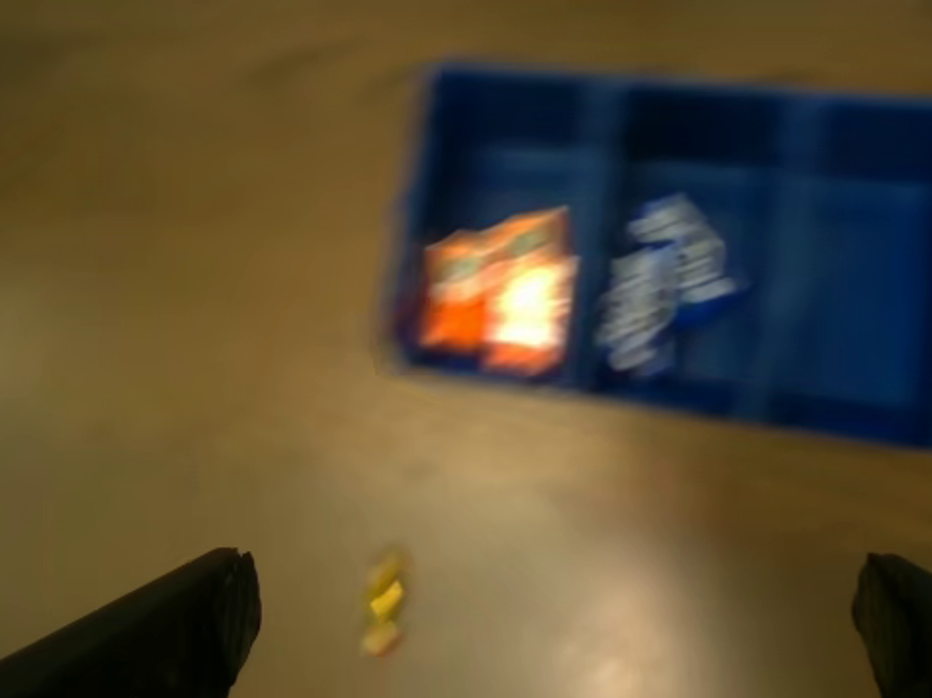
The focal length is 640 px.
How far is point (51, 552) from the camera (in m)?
0.411
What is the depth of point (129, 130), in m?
0.448
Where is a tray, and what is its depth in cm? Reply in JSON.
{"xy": [880, 255], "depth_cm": 37.6}
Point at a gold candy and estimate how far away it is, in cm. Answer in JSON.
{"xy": [385, 601], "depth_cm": 38.3}
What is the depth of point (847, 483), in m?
0.363
